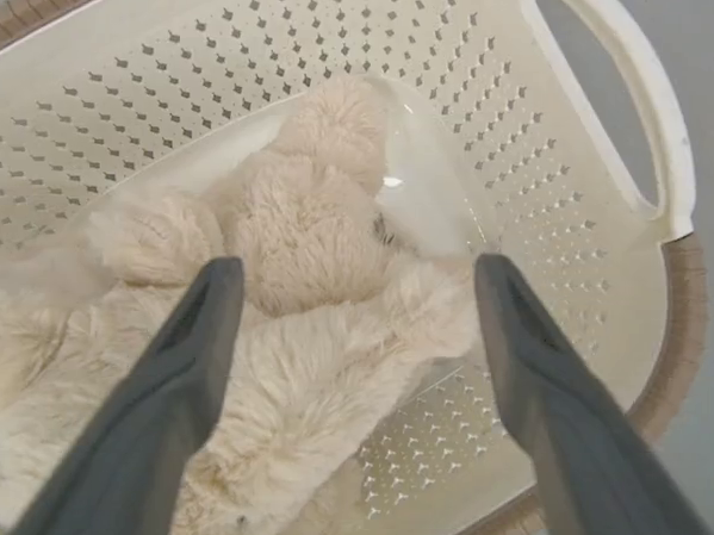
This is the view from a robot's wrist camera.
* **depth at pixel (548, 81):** 0.244 meters
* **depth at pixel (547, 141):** 0.264 meters
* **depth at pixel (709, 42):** 0.359 meters
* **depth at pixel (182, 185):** 0.356 meters
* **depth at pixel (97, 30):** 0.236 meters
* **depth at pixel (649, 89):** 0.195 meters
